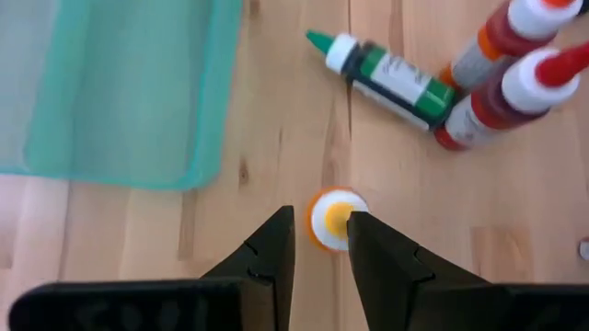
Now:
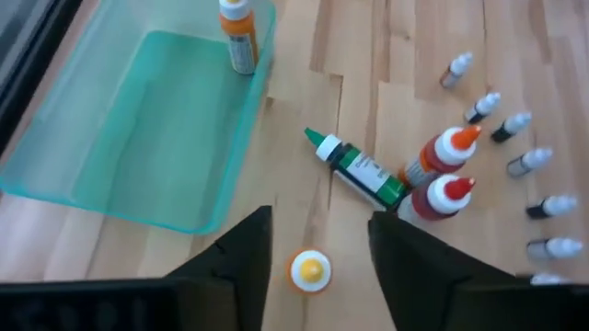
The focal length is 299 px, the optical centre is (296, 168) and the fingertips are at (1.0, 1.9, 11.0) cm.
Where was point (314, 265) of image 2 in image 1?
[339, 212]
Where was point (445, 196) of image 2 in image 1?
[538, 83]
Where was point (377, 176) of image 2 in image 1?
[414, 82]
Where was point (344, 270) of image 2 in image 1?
[381, 208]
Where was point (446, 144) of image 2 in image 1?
[532, 4]
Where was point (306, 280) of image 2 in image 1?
[332, 234]
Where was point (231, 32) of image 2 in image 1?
out of view
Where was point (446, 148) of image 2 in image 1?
[532, 9]
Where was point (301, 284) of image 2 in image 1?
[326, 240]
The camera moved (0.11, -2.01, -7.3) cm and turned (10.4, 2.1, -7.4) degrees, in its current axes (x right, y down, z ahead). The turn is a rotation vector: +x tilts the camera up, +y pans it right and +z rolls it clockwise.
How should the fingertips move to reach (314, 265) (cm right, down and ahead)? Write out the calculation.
Match in image 1: (339, 212)
Lens distortion: small
Corrected for the turn = (339, 212) rotated by (-10.4, -2.1, 7.4) degrees = (320, 274)
Parallax in y = 274 - 265 = 9 px, too small to triangulate
Depth by eye ~ 19.7 cm
Right of the camera = (x - centre x) * depth / focal length = (314 - 296) * 19.7 / 299 = 1.2 cm
Down from the camera = (y - centre y) * depth / focal length = (265 - 168) * 19.7 / 299 = 6.4 cm
Offset = (right, down, depth) - fingertips = (1.2, 6.4, 19.7) - (1.0, 1.9, 11.0) = (0.2, 4.5, 8.7) cm
If I closed now, would that point be between the fingertips? no
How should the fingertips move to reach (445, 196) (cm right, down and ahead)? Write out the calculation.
Match in image 1: (538, 83)
Lens distortion: small
Corrected for the turn = (538, 83) rotated by (-10.4, -2.1, 7.4) degrees = (520, 170)
Parallax in x = 520 - 445 = 75 px
Pixels from centre = 520 - 296 = 224 px
Depth = (focal length * move right - pixels from centre * move ahead) / parallax = (299 * 0.11 - 224 * (-7.3)) / 75 = (32.89 - (-1635.2)) / 75 = 1668.09 / 75 = 22.2 cm
Right of the camera = (x - centre x) * depth / focal length = (445 - 296) * 22.2 / 299 = 11.1 cm
Down from the camera = (y - centre y) * depth / focal length = (196 - 168) * 22.2 / 299 = 2.1 cm
Offset = (right, down, depth) - fingertips = (11.1, 2.1, 22.2) - (1.0, 1.9, 11.0) = (10.1, 0.2, 11.2) cm
If I closed now, would that point be between the fingertips? no
